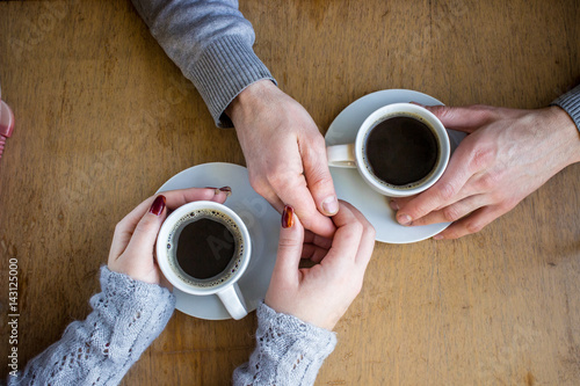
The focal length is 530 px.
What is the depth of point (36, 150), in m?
0.540
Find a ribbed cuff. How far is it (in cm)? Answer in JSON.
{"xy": [226, 74], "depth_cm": 49.3}
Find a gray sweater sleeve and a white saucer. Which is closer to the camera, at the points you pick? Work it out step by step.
Gray sweater sleeve: at (284, 351), depth ≈ 44.6 cm
White saucer: at (256, 228), depth ≈ 50.0 cm
Compare the depths: 44.6 < 50.0
Closer: gray sweater sleeve
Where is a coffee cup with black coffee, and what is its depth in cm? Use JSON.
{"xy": [397, 150], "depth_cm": 50.2}
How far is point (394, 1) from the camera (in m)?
0.549
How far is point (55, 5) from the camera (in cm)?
54.8
